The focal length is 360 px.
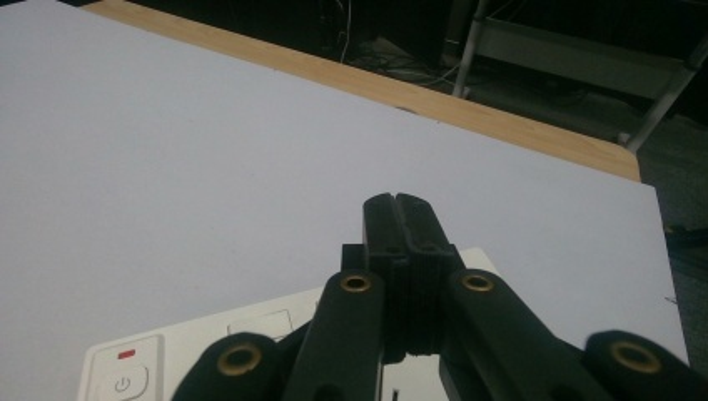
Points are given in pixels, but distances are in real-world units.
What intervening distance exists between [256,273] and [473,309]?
0.185m

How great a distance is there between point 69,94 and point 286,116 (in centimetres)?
21.7

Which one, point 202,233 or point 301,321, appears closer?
point 301,321

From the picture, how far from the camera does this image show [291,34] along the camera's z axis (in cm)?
158.6

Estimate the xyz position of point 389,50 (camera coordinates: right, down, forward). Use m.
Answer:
(0.213, -0.876, 2.127)

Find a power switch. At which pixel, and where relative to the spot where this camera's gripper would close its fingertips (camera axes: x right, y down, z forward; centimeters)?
(124, 381), offset (-10.7, 7.1, 4.2)

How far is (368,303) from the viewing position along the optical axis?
0.215 ft

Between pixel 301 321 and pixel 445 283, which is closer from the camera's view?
pixel 445 283

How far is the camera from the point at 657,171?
62.15 inches

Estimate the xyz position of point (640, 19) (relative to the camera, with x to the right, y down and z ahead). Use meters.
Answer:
(1.261, -0.796, 1.585)

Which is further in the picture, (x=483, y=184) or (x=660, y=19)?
(x=660, y=19)

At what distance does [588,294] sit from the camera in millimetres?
234

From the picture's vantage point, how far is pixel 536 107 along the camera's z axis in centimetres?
186.2

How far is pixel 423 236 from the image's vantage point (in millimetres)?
82

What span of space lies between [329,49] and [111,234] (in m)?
1.821

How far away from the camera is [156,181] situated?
10.95 inches

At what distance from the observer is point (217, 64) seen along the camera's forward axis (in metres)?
0.427

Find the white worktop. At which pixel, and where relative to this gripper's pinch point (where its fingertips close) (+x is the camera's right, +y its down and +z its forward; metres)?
(207, 167), offset (-0.127, -0.033, 0.181)
